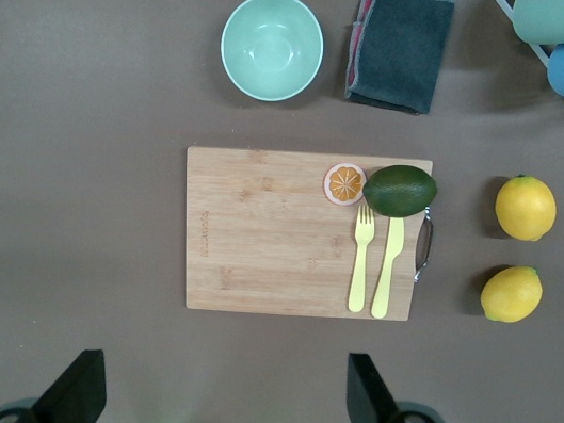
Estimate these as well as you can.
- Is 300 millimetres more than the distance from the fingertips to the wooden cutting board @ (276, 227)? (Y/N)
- N
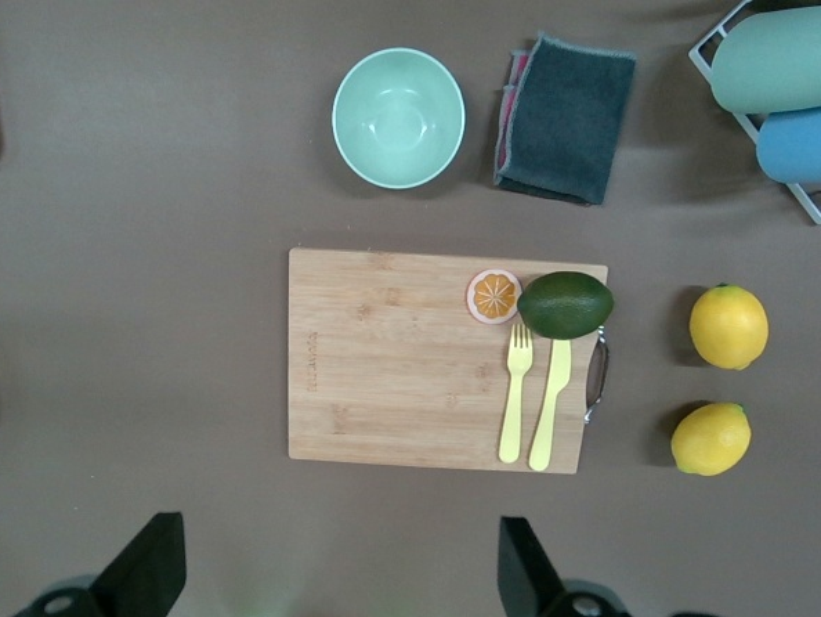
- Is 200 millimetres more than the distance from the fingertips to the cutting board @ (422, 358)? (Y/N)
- N
